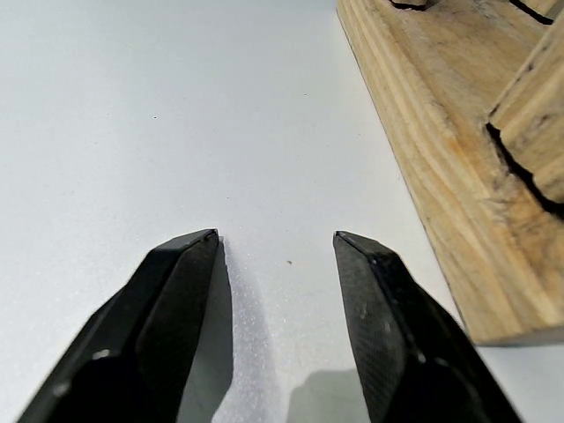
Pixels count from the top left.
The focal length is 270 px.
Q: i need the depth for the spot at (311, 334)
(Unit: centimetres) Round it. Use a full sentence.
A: From the lens, the spot at (311, 334) is about 9 centimetres away.
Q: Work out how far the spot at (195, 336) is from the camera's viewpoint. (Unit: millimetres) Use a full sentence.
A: In camera coordinates, the spot at (195, 336) has a depth of 75 millimetres.
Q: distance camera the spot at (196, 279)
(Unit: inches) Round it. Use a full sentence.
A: The spot at (196, 279) is at a depth of 3 inches.
